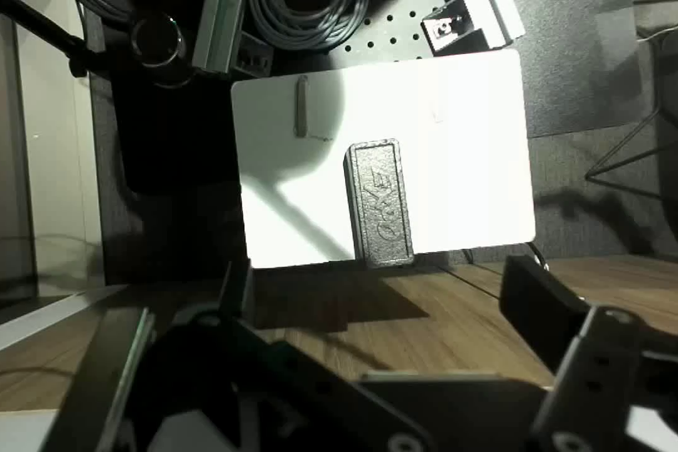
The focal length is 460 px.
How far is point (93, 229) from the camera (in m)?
1.41
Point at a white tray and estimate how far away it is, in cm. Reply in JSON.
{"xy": [474, 201], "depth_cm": 47.3}
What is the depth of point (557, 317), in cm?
12.8
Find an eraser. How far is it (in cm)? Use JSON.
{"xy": [381, 204], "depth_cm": 46.4}
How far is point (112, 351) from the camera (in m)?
0.10
